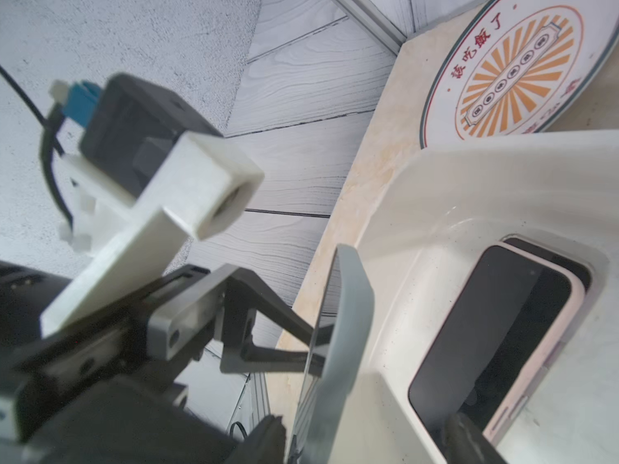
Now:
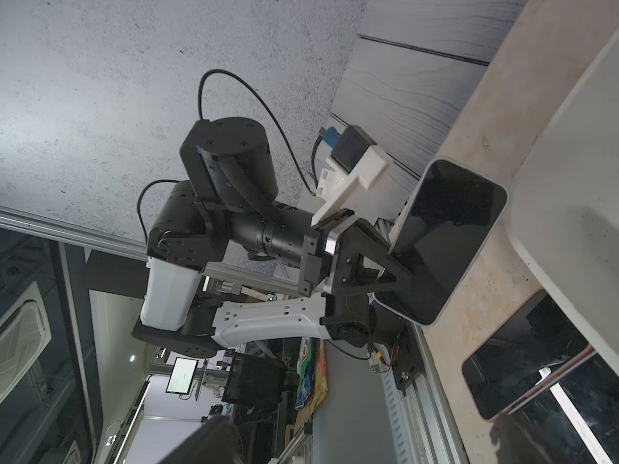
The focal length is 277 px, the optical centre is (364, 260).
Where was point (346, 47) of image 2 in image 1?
hidden
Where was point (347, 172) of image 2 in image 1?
moved
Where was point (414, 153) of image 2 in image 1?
[281, 288]
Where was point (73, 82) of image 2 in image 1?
out of view
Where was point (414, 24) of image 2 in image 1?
[259, 190]
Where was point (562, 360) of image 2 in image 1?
out of view
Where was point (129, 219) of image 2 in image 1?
out of view
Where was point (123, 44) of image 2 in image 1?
out of view
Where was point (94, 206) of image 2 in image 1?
out of view
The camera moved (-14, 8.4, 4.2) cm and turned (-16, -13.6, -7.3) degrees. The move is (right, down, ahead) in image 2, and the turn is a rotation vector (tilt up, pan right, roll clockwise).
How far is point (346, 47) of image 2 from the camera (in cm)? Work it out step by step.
Match in image 1: hidden, so can't triangulate
Depth ≈ 49.1 cm
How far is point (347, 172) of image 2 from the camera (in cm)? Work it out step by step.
Match in image 1: it moved, so can't triangulate
Depth ≈ 24.2 cm
